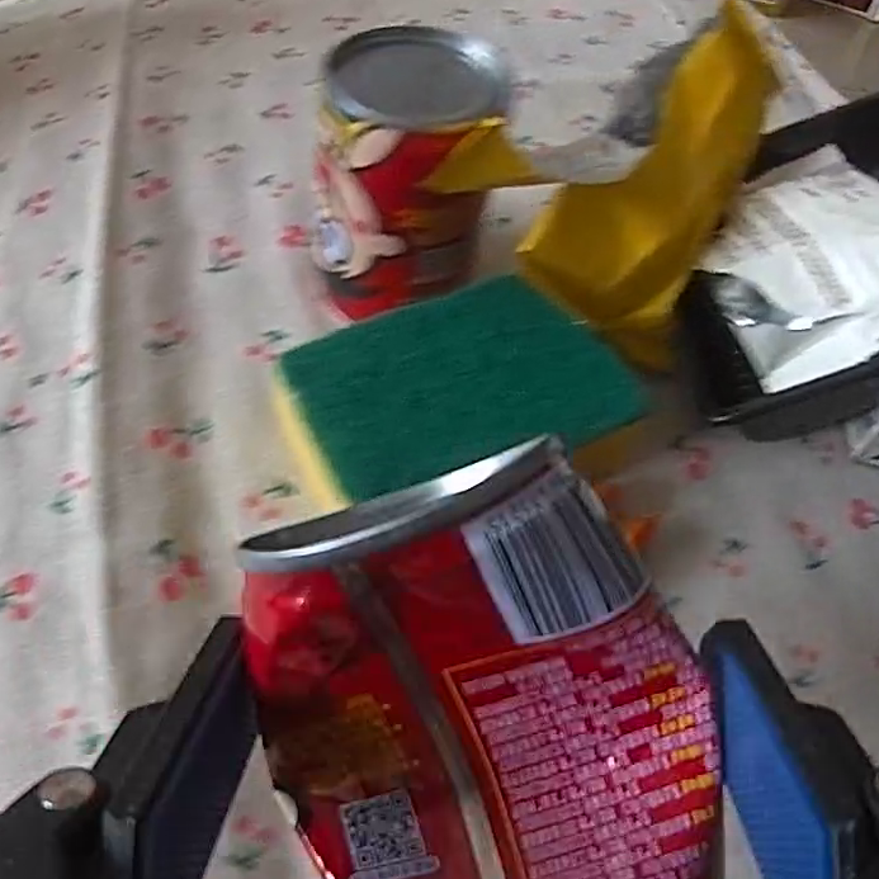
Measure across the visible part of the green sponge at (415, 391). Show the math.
Physical size: about 9.3 cm
Opposite edges: (283, 407), (626, 367)
Size in pixels = sqrt((626 - 283)^2 + (407 - 367)^2) = 345 px
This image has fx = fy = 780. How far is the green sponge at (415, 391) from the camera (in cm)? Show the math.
Depth = focal length * physical size / size in pixels = 780 * 9.3 / 345 = 21.0 cm
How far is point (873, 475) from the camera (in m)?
0.247
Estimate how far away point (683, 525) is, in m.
0.225
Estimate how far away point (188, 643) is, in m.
0.181
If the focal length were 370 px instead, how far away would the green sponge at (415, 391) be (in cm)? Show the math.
Depth = focal length * physical size / size in pixels = 370 * 9.3 / 345 = 10.0 cm
